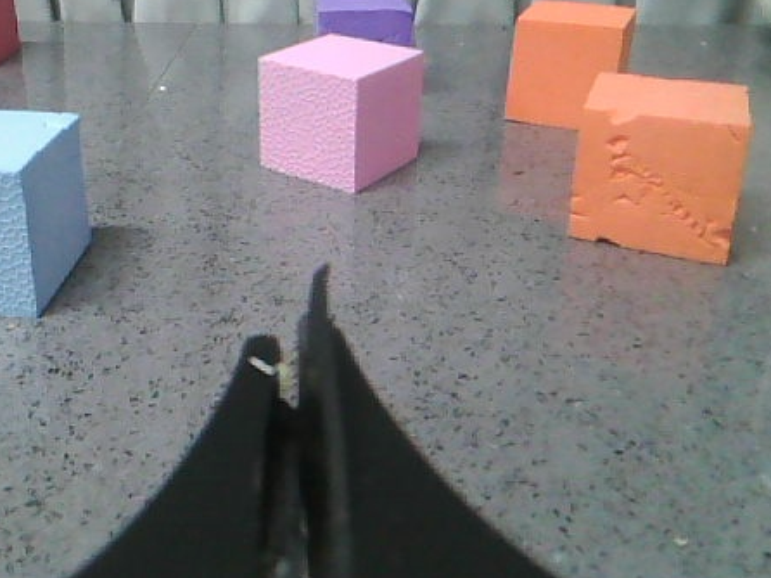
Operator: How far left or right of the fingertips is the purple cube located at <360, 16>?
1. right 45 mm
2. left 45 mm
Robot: 1
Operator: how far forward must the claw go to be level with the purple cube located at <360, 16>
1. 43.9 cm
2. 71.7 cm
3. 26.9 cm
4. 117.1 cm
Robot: 1
